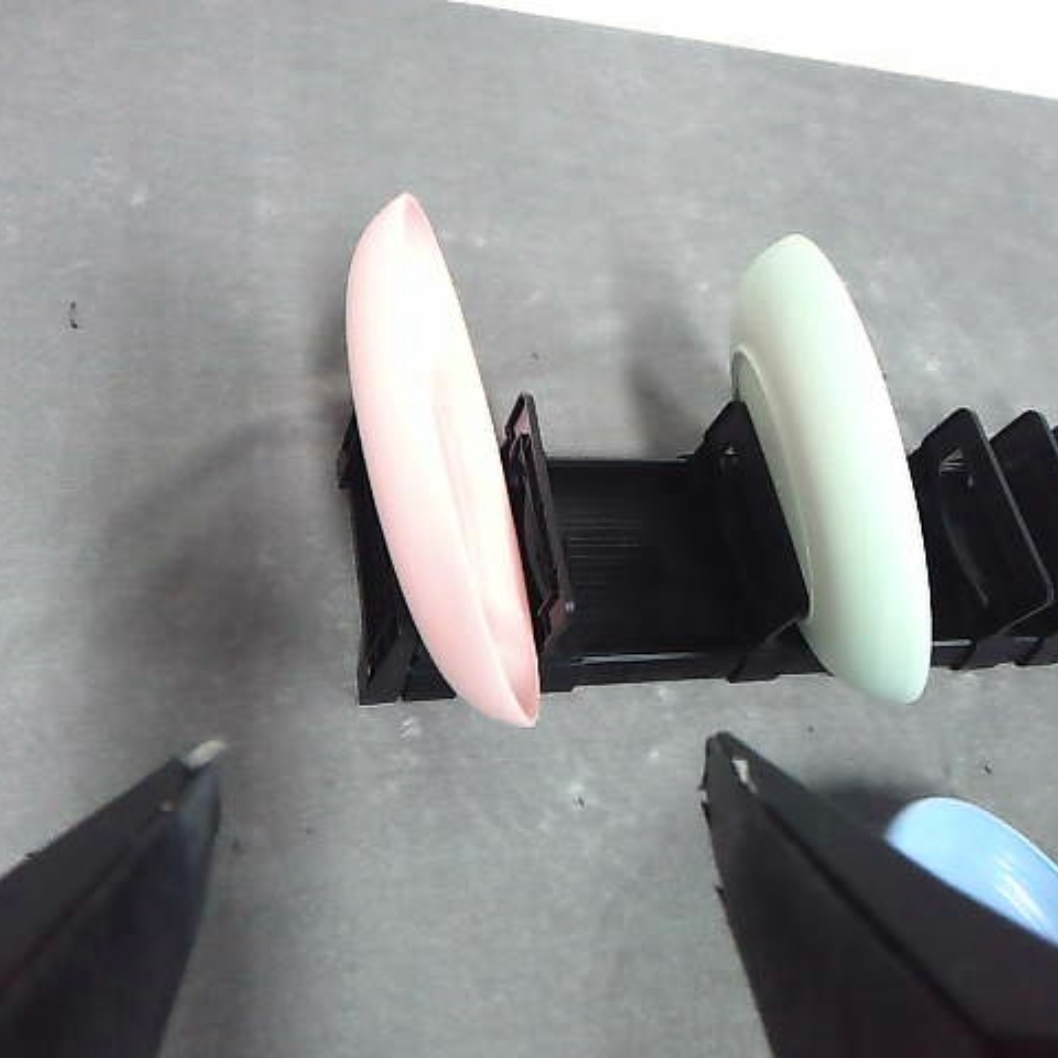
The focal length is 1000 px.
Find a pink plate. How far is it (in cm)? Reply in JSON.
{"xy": [419, 402], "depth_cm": 28.8}
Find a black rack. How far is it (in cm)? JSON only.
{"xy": [660, 563], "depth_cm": 49.2}
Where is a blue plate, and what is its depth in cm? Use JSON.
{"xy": [979, 854], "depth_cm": 44.7}
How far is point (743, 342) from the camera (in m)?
0.409
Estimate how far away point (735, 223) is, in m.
0.638
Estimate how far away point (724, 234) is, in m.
0.631
